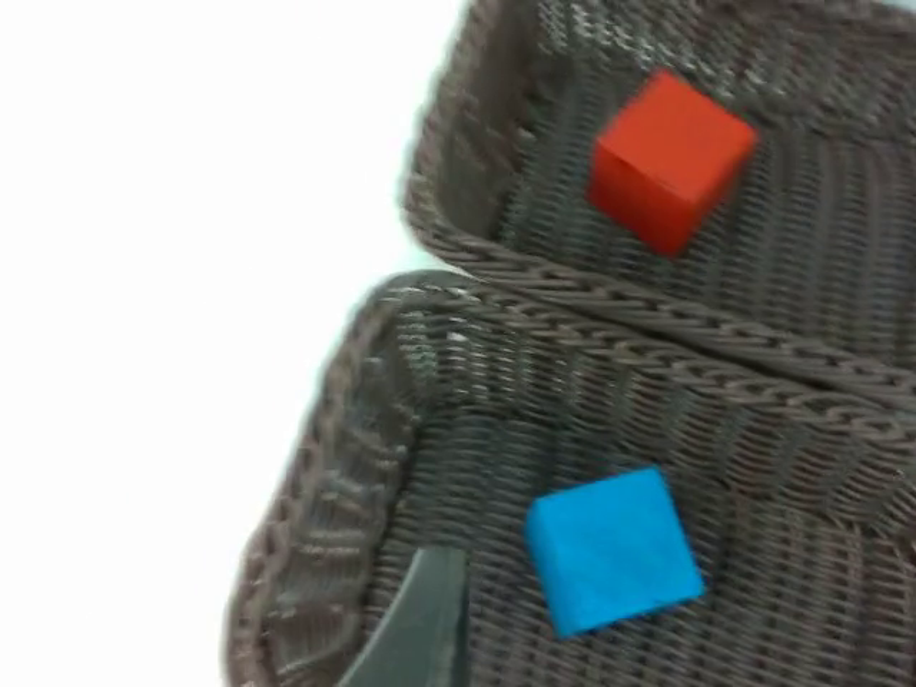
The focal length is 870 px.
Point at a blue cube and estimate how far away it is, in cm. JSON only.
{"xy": [608, 547], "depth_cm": 32.7}
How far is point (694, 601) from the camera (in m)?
0.37
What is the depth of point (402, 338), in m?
0.37
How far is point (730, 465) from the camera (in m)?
0.38
